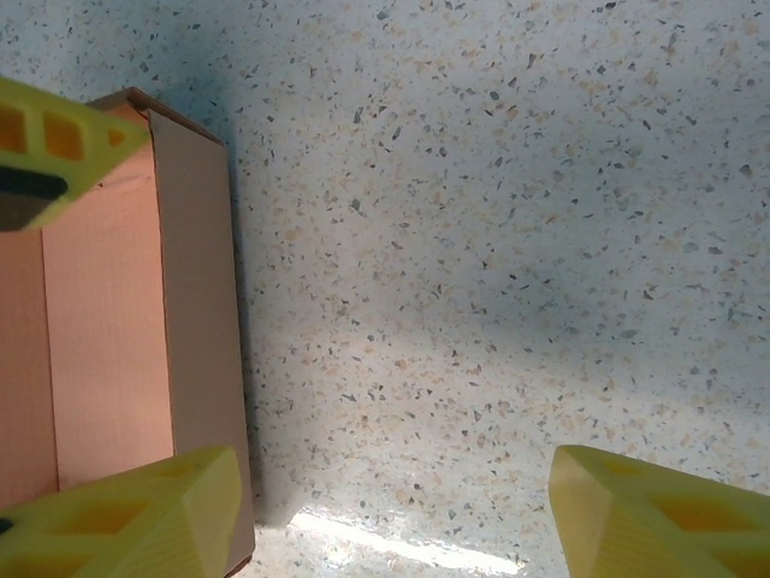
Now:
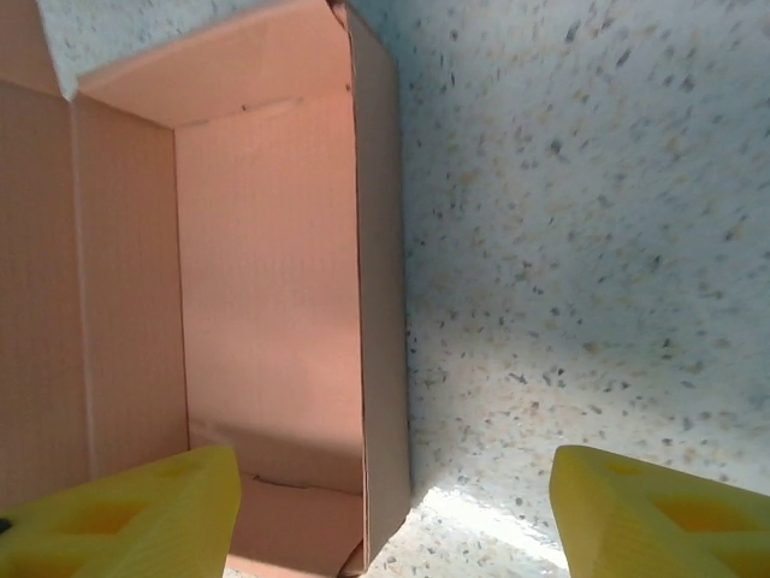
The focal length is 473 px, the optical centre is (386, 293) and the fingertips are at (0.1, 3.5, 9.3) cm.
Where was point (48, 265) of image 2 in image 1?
out of view
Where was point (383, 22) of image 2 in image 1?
[212, 109]
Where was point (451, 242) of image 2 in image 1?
[284, 289]
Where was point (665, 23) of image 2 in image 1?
[422, 108]
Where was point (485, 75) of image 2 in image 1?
[297, 150]
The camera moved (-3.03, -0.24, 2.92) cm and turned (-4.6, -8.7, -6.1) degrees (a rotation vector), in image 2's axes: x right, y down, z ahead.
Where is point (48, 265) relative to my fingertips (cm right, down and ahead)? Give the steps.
Same point in image 1: out of view, so can't triangulate
Estimated depth ≈ 14.9 cm
Right of the camera ≈ -10.8 cm
Down from the camera ≈ -0.9 cm
From the fingertips = (right, down, depth) - fingertips = (-10.8, -0.9, 14.9) - (0.1, 3.5, 9.3) = (-10.9, -4.4, 5.6) cm
Between the fingers? no
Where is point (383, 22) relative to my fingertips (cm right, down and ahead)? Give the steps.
Same point in image 1: (212, 109)
Lens distortion: small
Without the rotation = (212, 109) rotated by (4.6, 8.7, 6.1) degrees = (307, 58)
Shift in x = 307 - 383 = -76 px
Pixels from centre = 307 - 386 = -79 px
Depth = (focal length * move right - pixels from centre * move ahead) / shift = (473 * (-3.03) - (-79) * 2.92) / (-76) = (-1433.19 - (-230.68)) / (-76) = -1202.51 / (-76) = 15.8 cm
Right of the camera = (x - centre x) * depth / focal length = (383 - 386) * 15.8 / 473 = -0.1 cm
Down from the camera = (y - centre y) * depth / focal length = (22 - 293) * 15.8 / 473 = -9.1 cm
From the fingertips = (right, down, depth) - fingertips = (-0.1, -9.1, 15.8) - (0.1, 3.5, 9.3) = (-0.2, -12.6, 6.5) cm
Between the fingers? no
